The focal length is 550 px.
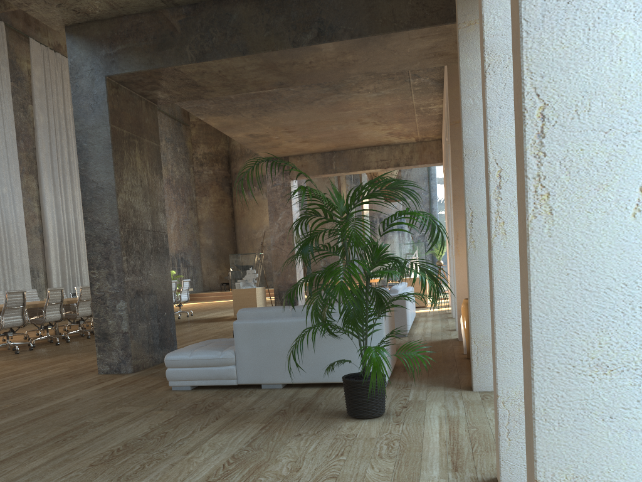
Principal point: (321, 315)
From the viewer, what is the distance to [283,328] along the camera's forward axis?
482 centimetres

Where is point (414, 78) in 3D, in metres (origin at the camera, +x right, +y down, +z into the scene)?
(1.43, -3.62, 8.43)

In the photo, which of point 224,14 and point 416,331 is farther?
point 416,331

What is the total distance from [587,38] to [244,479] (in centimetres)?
230

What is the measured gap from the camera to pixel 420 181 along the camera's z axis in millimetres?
19080

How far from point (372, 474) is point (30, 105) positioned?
1842cm

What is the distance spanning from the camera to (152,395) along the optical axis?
4940 mm

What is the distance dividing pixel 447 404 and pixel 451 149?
4.13 metres

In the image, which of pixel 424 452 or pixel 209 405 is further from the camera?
pixel 209 405

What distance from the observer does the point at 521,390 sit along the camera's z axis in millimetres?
2383

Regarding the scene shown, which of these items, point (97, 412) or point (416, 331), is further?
point (416, 331)

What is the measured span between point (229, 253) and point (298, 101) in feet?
68.0

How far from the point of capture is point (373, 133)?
460 inches

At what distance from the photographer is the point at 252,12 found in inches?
220

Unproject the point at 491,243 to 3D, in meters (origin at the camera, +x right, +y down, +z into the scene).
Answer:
(0.73, -0.31, 2.35)

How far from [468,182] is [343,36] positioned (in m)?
2.31

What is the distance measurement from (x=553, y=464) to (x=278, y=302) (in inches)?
492

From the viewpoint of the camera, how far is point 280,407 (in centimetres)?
420

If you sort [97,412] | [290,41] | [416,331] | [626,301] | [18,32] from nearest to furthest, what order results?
[626,301]
[97,412]
[290,41]
[416,331]
[18,32]

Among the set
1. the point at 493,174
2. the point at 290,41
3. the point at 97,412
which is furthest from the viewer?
the point at 290,41

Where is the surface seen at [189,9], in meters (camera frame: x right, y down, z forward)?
(-1.37, -3.18, 5.72)

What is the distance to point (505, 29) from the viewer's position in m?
2.27

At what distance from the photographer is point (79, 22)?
234 inches
